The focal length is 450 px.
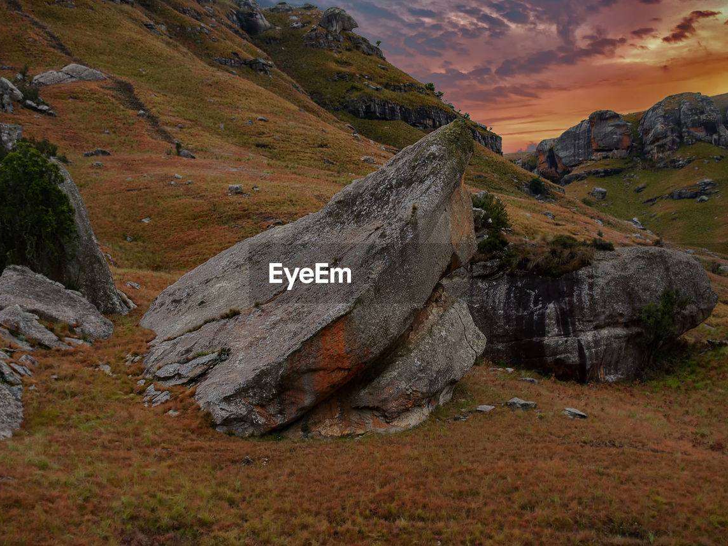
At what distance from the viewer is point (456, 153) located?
22.0 meters

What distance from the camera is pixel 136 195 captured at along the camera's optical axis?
59.2 m

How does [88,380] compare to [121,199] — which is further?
[121,199]

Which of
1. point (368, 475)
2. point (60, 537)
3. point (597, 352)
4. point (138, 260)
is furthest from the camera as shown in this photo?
point (138, 260)

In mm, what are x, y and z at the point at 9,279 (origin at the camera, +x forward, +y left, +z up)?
(22964, 17858, -316)

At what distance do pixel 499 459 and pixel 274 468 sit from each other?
8007 millimetres

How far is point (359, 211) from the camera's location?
78.2 ft

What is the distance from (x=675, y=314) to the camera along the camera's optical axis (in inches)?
1172

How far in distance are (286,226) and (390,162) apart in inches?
327

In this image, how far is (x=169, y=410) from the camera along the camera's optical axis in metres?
17.7

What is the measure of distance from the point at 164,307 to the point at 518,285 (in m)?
23.6

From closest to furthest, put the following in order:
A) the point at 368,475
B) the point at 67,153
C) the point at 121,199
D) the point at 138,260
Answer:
the point at 368,475 < the point at 138,260 < the point at 121,199 < the point at 67,153

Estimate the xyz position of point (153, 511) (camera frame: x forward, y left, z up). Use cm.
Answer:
(1178, 545, -621)

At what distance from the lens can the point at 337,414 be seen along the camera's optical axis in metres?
18.9

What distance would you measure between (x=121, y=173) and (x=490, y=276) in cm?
5789

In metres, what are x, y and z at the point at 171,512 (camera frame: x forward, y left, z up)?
(11.84, 5.03, -6.26)

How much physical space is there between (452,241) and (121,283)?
25584 millimetres

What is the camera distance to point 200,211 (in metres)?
55.7

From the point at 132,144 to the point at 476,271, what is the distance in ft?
234

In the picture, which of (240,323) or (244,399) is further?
(240,323)

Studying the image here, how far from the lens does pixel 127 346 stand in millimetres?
23305

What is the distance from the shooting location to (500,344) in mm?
30845
